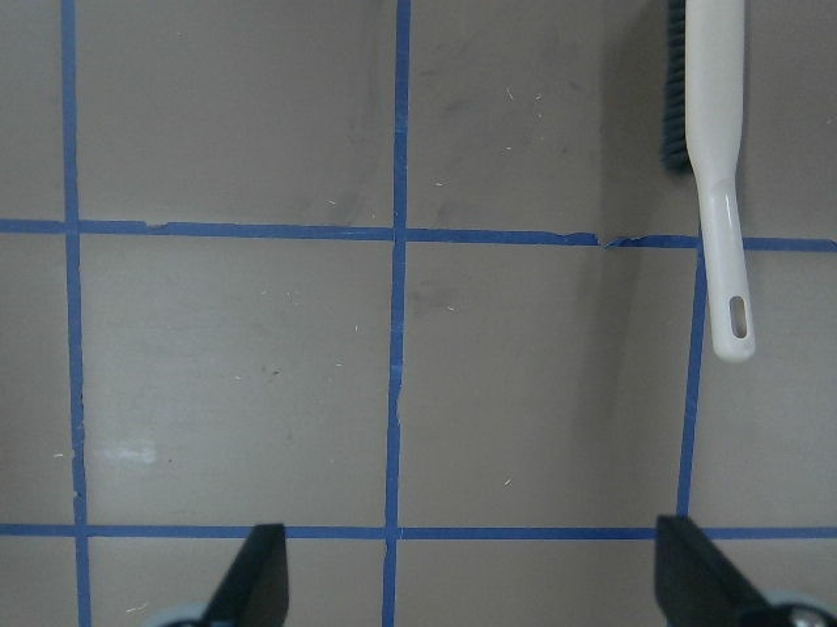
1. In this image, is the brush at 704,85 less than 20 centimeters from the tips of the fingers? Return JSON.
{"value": false}
